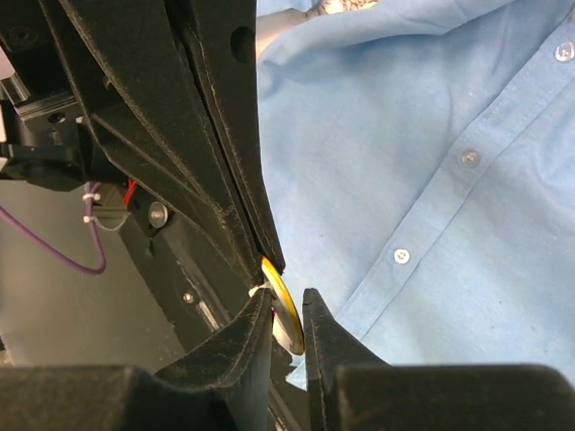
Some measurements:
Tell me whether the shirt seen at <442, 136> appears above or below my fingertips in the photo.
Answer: above
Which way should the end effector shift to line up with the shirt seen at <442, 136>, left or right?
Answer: right
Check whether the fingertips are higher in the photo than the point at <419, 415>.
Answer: yes
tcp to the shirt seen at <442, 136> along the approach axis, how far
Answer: about 16.3 cm
